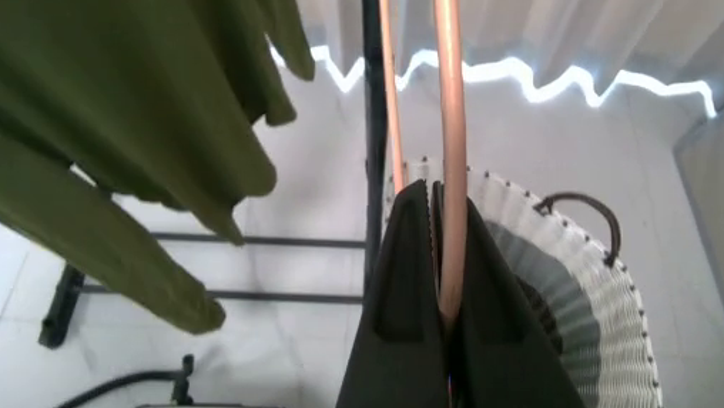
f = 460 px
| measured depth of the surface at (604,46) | 1294 mm. |
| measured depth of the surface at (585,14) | 1198 mm. |
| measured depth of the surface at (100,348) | 1107 mm. |
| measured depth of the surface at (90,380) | 1076 mm. |
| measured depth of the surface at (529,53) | 1386 mm. |
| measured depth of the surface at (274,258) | 1191 mm. |
